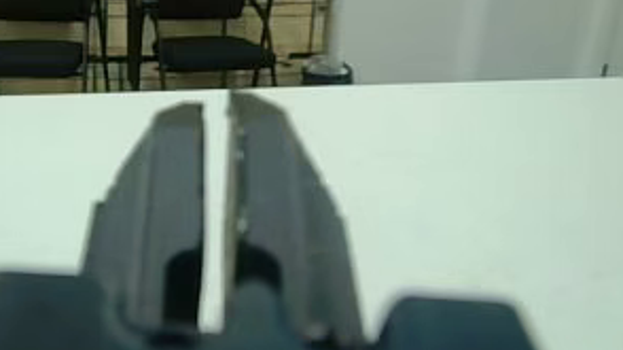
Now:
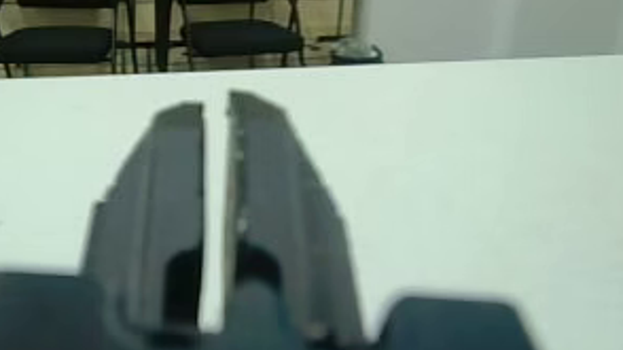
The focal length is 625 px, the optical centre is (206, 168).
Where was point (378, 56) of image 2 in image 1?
[348, 73]
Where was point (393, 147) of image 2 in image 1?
[368, 169]
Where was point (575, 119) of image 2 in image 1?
[548, 142]
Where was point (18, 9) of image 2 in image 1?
out of view
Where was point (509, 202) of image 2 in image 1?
[487, 228]
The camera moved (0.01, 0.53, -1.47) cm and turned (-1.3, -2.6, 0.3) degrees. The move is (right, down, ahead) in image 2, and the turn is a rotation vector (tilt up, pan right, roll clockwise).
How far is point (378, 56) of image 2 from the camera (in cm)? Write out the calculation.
Match in image 1: (348, 73)
Lens distortion: small
Corrected for the turn = (348, 73) rotated by (1.3, 2.6, -0.3) degrees = (378, 56)
Parallax in x = 378 − 378 = 0 px, too small to triangulate
Estimated depth ≈ 259.5 cm
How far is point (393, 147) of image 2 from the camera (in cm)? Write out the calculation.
Match in image 1: (368, 169)
Lens distortion: small
Corrected for the turn = (368, 169) rotated by (1.3, 2.6, -0.3) degrees = (399, 154)
Parallax in y = 154 − 147 = 7 px, too small to triangulate
Estimated depth ≈ 45.3 cm
